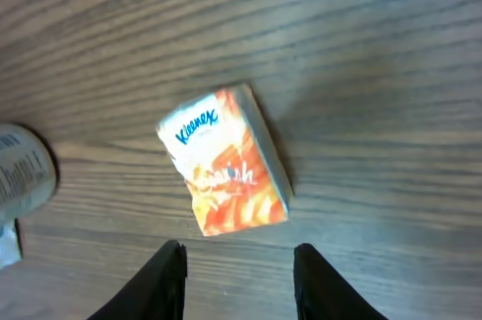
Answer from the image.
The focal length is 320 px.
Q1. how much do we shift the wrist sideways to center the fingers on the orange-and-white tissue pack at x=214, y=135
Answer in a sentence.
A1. It comes to 17 mm left.

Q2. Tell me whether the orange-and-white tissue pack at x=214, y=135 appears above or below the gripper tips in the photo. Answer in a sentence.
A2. In the photo, the orange-and-white tissue pack at x=214, y=135 is above the gripper tips.

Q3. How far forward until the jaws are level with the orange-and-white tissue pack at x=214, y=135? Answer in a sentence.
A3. I'd say 74 mm.

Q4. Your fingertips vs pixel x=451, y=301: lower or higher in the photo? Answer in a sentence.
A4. In the photo, the fingertips appear higher than pixel x=451, y=301.

